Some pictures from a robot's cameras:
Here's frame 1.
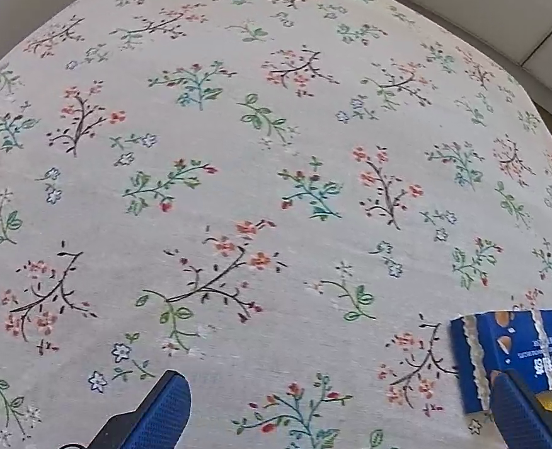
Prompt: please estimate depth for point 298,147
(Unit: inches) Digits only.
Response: 9.5

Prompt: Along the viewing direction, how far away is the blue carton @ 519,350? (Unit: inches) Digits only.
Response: 7.3

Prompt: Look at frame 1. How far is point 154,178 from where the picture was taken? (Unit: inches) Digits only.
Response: 8.4

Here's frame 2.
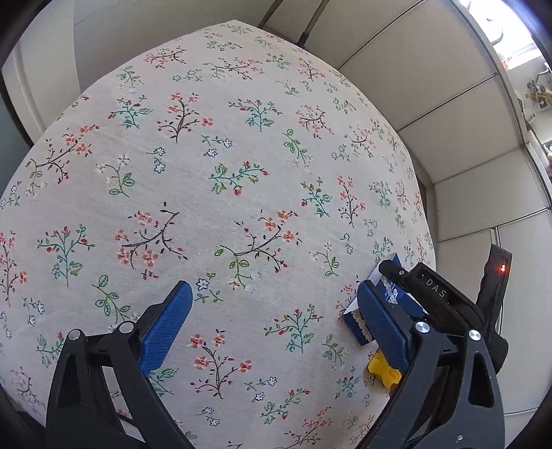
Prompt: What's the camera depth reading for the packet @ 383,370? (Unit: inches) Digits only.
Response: 7.5

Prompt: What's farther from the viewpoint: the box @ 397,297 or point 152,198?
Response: box @ 397,297

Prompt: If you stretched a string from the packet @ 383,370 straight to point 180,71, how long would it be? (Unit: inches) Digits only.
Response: 16.4

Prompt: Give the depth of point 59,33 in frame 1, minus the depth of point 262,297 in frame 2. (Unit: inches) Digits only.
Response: 3.6

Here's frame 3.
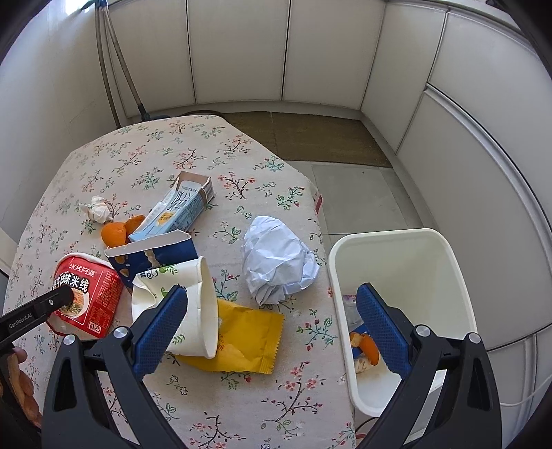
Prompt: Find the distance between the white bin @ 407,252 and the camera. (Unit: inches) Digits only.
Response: 11.3

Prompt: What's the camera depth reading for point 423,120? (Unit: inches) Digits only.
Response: 19.1

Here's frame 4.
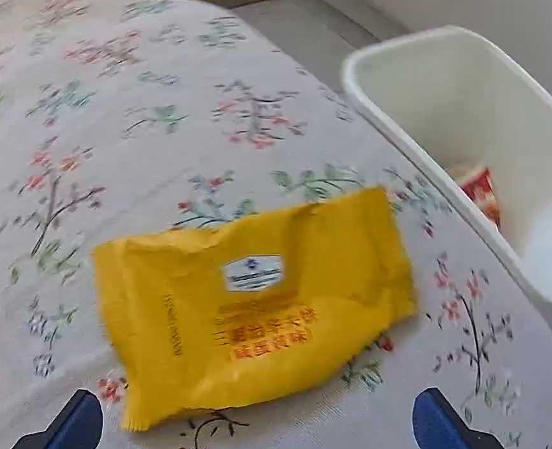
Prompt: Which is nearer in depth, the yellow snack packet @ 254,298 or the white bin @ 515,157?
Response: yellow snack packet

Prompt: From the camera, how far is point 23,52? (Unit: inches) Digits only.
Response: 8.8

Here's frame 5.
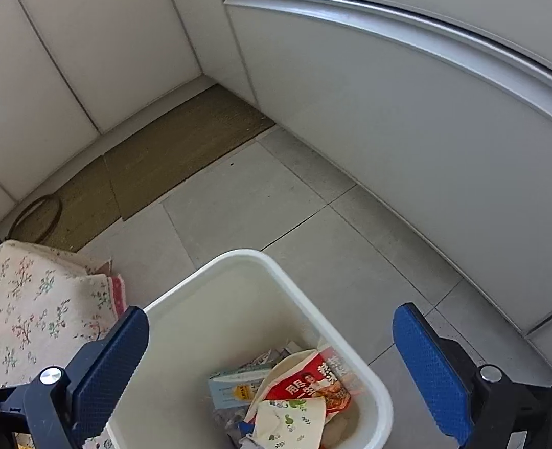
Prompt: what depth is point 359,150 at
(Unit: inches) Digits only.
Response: 18.7

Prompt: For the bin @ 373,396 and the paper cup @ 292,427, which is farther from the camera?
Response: paper cup

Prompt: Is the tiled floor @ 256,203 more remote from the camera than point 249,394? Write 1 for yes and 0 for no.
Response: 1

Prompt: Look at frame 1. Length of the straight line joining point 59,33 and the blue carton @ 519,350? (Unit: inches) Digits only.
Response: 15.9

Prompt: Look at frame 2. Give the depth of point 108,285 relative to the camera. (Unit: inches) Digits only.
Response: 4.3

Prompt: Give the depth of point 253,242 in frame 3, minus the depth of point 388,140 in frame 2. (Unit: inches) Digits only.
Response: -5.7

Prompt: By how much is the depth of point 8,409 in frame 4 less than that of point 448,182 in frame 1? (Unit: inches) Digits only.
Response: 5.4

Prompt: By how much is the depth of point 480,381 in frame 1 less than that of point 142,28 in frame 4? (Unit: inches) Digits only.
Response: 2.6

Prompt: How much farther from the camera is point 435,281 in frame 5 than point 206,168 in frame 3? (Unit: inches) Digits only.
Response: 7.1

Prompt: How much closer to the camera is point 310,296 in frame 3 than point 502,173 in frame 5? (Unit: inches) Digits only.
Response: 1.5

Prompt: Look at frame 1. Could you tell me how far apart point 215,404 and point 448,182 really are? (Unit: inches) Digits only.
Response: 8.4

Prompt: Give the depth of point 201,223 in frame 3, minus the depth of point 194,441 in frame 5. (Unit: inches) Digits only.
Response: -2.6

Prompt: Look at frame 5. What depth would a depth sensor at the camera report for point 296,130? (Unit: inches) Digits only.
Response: 25.2

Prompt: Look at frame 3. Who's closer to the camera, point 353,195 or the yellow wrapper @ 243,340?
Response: yellow wrapper @ 243,340

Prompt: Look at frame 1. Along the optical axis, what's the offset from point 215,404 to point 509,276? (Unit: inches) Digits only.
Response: 2.8

